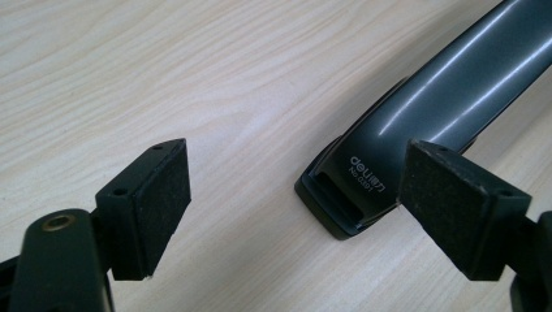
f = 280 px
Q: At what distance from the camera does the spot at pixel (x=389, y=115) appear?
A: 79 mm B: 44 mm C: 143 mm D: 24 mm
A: C
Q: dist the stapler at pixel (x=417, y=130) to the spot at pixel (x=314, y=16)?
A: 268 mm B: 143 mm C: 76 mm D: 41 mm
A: B
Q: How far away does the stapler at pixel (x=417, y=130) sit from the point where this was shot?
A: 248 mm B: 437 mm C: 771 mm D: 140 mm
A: D
